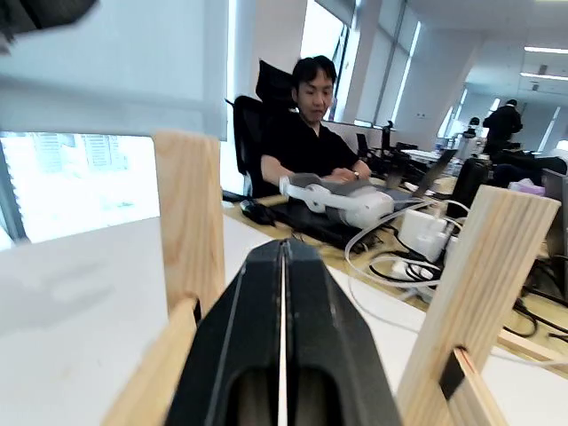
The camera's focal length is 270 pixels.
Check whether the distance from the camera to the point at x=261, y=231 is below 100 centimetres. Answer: Yep
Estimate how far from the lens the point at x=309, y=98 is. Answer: 116.8 centimetres
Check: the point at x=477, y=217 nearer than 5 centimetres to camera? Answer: Nope
